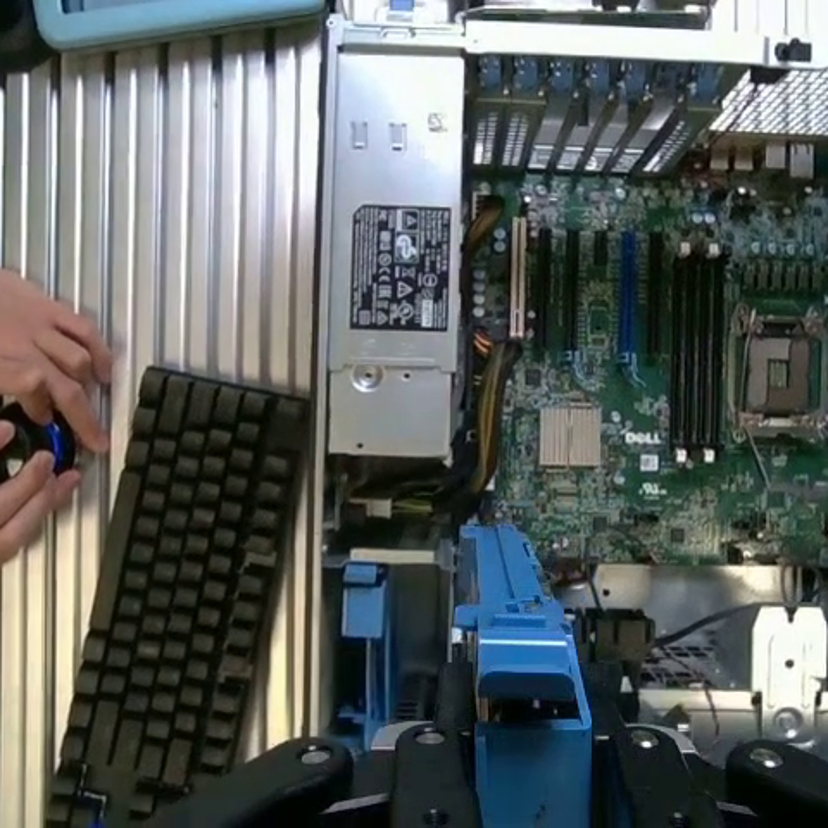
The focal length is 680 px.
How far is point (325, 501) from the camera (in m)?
0.36
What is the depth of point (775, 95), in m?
0.39
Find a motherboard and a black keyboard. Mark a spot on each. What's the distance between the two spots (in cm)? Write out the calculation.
Motherboard: pixel (699, 401), depth ≈ 49.8 cm
Black keyboard: pixel (197, 533), depth ≈ 47.3 cm
Offset in the image plane ≈ 37.1 cm
Depth offset = 49.8 - 47.3 = 2.5 cm
Total distance = √(offset in the image plane² + depth offset²) = √(37.1² + 2.5²) = 37.2 cm
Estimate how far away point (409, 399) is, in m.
0.35
